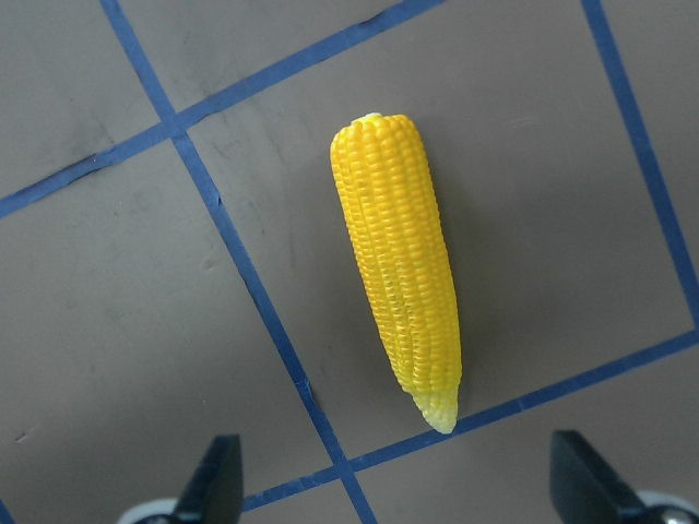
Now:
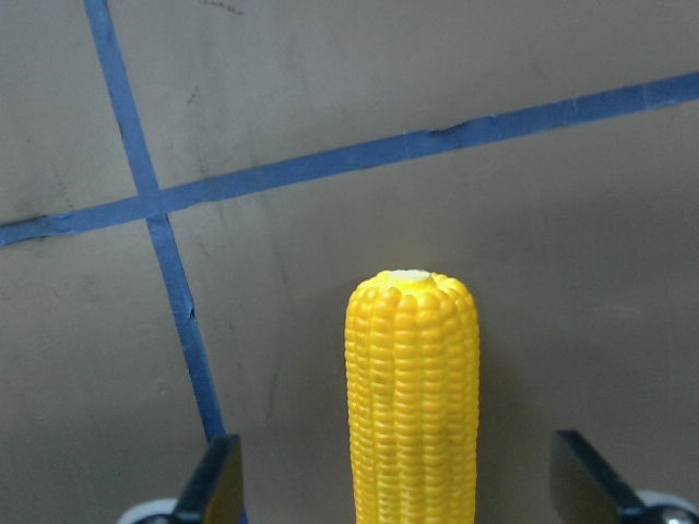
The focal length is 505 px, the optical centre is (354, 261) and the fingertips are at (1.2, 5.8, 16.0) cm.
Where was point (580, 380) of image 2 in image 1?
[508, 180]
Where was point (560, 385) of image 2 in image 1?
[495, 187]
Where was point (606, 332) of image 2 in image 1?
[517, 139]
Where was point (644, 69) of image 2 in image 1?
out of view
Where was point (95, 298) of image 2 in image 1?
[145, 208]
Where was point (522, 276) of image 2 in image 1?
[449, 112]
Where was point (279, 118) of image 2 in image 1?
[251, 39]
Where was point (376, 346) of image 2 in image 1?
[354, 162]
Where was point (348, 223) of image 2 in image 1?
[318, 103]
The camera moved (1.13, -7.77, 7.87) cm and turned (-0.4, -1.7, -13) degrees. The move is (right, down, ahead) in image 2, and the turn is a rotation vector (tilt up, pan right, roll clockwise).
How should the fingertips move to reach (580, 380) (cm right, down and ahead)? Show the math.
Same point in image 1: (508, 180)
Lens distortion: small
Without the rotation = (508, 180) rotated by (0.4, 1.7, 13) degrees = (539, 214)
Shift in y = 214 − 380 = -166 px
Pixels from centre = 214 − 261 = -47 px
Depth = (focal length × move down − pixels from centre × move ahead) ÷ shift = (505 × (-7.77) − (-47) × 7.87) ÷ (-166) = (-3923.85 − (-369.89)) ÷ (-166) = -3553.96 ÷ (-166) = 21.4 cm
Right of the camera = (x − centre x) × depth ÷ focal length = (580 − 354) × 21.4 ÷ 505 = 9.6 cm
Down from the camera = (y − centre y) × depth ÷ focal length = (380 − 261) × 21.4 ÷ 505 = 5.0 cm
Offset = (right, down, depth) − fingertips = (9.6, 5.0, 21.4) − (1.2, 5.8, 16.0) = (8.4, -0.8, 5.4) cm
Between the fingers? no
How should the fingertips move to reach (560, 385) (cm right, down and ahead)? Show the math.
Same point in image 1: (495, 187)
Lens distortion: small
Without the rotation = (495, 187) rotated by (0.4, 1.7, 13) degrees = (525, 218)
Shift in y = 218 − 385 = -167 px
Pixels from centre = 218 − 261 = -43 px
Depth = (focal length × move down − pixels from centre × move ahead) ÷ shift = (505 × (-7.77) − (-43) × 7.87) ÷ (-167) = (-3923.85 − (-338.41)) ÷ (-167) = -3585.44 ÷ (-167) = 21.5 cm
Right of the camera = (x − centre x) × depth ÷ focal length = (560 − 354) × 21.5 ÷ 505 = 8.8 cm
Down from the camera = (y − centre y) × depth ÷ focal length = (385 − 261) × 21.5 ÷ 505 = 5.3 cm
Offset = (right, down, depth) − fingertips = (8.8, 5.3, 21.5) − (1.2, 5.8, 16.0) = (7.6, -0.5, 5.5) cm
Between the fingers? no
